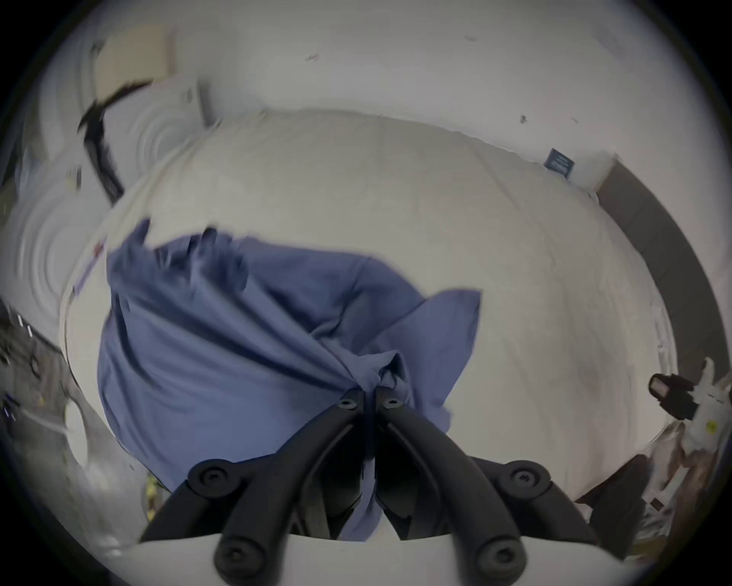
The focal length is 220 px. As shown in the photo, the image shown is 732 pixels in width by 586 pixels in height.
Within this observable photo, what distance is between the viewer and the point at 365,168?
494mm

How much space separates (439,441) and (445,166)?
0.67 m

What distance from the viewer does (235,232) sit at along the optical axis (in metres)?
0.34

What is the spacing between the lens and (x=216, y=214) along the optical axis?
15.02 inches

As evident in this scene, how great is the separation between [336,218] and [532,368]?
0.38 metres

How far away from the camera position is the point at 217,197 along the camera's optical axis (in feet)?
1.41

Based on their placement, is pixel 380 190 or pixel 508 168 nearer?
pixel 380 190

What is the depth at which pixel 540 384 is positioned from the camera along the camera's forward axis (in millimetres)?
203

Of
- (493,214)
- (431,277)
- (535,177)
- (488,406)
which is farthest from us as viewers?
(535,177)

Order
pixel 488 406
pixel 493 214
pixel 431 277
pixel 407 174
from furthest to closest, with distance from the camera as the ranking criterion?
pixel 407 174
pixel 493 214
pixel 431 277
pixel 488 406

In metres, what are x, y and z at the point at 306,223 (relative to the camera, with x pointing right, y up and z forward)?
(-0.103, 0.121, 0.351)

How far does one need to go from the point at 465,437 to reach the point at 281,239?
1.208ft

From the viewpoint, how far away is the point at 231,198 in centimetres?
41.6

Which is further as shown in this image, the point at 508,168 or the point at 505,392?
the point at 508,168

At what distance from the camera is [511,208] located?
42.1 cm

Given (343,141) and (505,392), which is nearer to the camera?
(505,392)

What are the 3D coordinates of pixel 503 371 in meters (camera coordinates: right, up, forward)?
(0.164, -0.092, 0.216)

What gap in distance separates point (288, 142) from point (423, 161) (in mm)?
491

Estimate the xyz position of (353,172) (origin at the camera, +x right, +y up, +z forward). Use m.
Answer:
(-0.032, 0.296, 0.475)

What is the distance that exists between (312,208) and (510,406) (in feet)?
1.43

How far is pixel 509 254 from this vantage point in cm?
32.5

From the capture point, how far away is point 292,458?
5.1cm

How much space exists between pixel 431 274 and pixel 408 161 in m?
0.43
